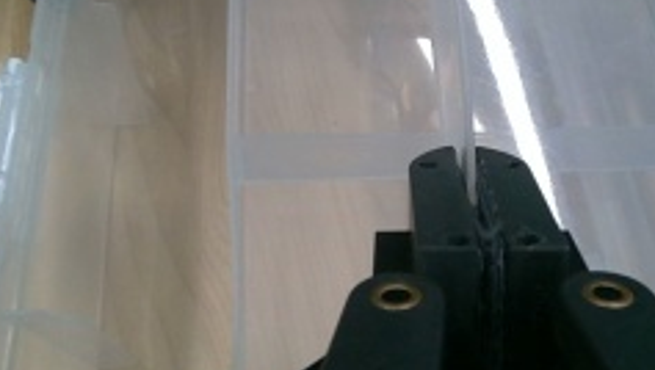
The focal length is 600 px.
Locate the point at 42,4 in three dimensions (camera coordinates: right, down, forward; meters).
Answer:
(-0.104, -0.067, 0.235)

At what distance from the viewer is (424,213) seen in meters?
0.088

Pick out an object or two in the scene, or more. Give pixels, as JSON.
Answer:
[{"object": "thin inner tray", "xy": [382, 31]}]

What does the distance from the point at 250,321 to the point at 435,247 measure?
0.214 m

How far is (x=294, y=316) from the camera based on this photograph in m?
0.282

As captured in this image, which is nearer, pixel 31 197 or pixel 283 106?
pixel 31 197

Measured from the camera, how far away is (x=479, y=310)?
81 mm

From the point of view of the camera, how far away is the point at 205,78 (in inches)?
13.42

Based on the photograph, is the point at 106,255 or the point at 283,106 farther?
the point at 283,106

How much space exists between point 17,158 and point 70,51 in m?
0.059

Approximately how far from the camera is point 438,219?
0.086 metres

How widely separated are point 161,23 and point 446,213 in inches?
11.98

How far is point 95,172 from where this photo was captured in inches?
12.37

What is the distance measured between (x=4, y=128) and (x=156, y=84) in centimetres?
12.6

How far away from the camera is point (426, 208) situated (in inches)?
3.51

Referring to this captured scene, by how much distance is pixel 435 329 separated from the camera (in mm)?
66

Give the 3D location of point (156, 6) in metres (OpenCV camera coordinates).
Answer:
(-0.097, -0.103, 0.359)

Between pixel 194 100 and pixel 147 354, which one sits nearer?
pixel 147 354
